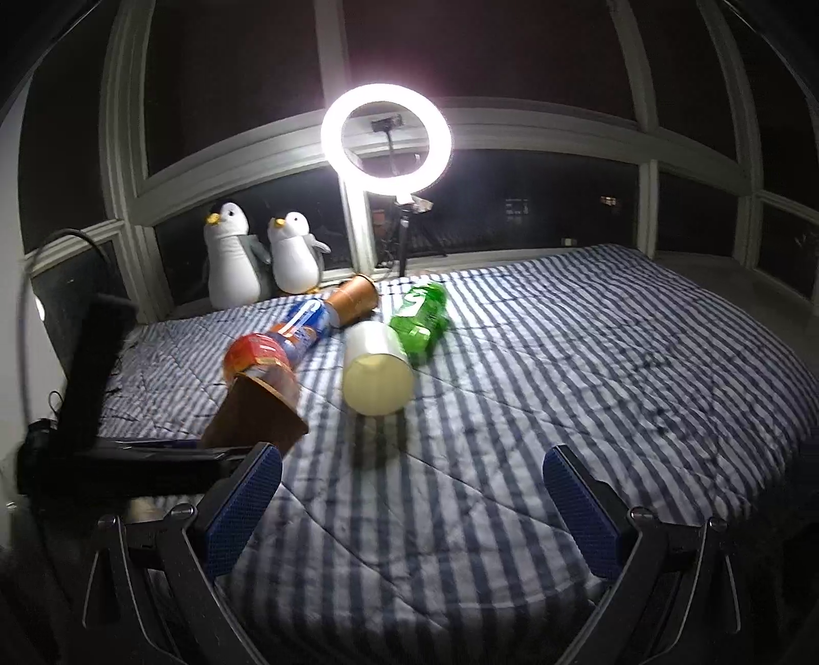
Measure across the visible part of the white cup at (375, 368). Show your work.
Actual span ~ 6.6 cm
Edges: (343, 368), (412, 368)
Span in pixels = 412 - 343 = 69 px
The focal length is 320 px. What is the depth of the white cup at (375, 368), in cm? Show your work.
Distance = focal length * actual span / span in pixels = 320 * 6.6 / 69 = 30.6 cm
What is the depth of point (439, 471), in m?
0.26
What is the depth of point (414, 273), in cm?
75.0
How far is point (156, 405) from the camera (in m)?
0.37
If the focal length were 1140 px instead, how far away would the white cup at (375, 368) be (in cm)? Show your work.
Distance = focal length * actual span / span in pixels = 1140 * 6.6 / 69 = 109.0 cm
